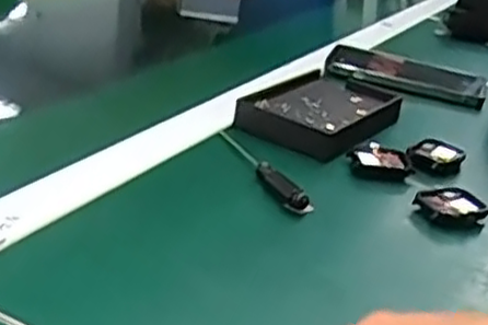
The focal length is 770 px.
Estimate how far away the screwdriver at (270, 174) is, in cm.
55.7
